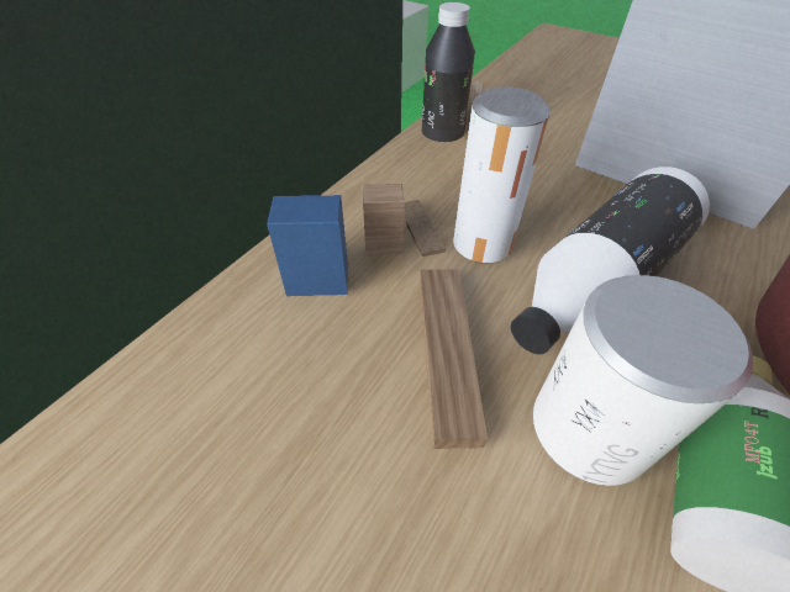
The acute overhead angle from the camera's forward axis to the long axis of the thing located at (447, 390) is 2°.
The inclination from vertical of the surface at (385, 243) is 0°.
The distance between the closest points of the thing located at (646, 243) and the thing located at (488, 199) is 1.4 inches.
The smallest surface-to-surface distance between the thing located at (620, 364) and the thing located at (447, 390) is 1.3 inches.
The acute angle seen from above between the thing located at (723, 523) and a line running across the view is 64°.
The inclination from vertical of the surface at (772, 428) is 85°.
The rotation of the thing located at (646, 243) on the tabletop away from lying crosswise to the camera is 44°.
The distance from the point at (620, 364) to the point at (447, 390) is 4.7 inches.
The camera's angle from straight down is 41°.
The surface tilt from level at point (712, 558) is 90°.
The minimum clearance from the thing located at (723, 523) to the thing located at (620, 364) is 0.2 inches.
